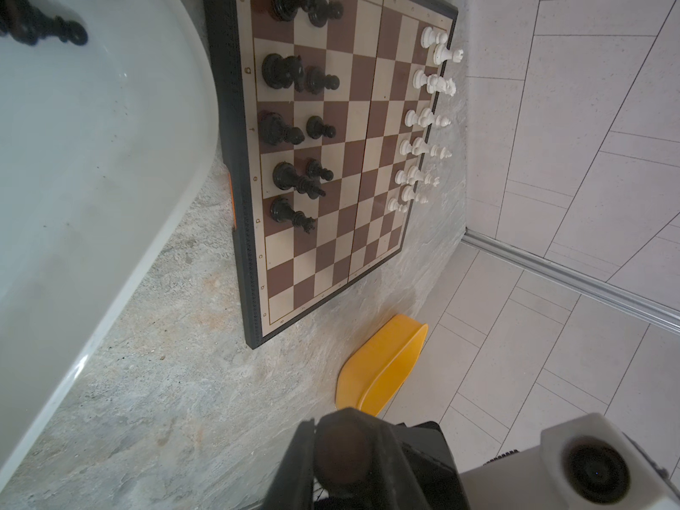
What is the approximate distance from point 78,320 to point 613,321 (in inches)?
37.87

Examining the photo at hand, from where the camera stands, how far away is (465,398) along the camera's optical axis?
71.4cm

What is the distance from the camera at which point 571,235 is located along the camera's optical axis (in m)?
0.639

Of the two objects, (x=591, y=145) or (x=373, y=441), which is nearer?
(x=373, y=441)

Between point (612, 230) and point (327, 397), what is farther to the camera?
point (612, 230)

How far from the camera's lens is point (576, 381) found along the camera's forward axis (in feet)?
2.157

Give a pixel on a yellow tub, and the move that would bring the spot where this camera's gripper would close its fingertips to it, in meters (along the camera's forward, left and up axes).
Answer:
(385, 366), offset (0.409, -0.081, -0.132)

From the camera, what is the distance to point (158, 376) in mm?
231

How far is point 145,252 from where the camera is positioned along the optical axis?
12.7 centimetres

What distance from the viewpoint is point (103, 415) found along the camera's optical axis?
20.6 cm

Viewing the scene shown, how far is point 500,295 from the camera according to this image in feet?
2.570

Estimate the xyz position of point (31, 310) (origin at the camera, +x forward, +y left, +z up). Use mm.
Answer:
(153, 170, -28)

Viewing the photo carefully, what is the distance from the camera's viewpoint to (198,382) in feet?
0.872

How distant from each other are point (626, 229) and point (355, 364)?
56.3cm

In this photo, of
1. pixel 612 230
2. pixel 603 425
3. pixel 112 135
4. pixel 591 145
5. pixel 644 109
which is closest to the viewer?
pixel 603 425

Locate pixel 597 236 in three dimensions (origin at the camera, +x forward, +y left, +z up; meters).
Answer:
(0.598, -0.533, 0.034)

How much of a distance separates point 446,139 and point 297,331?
0.371m

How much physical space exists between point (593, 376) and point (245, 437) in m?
0.769
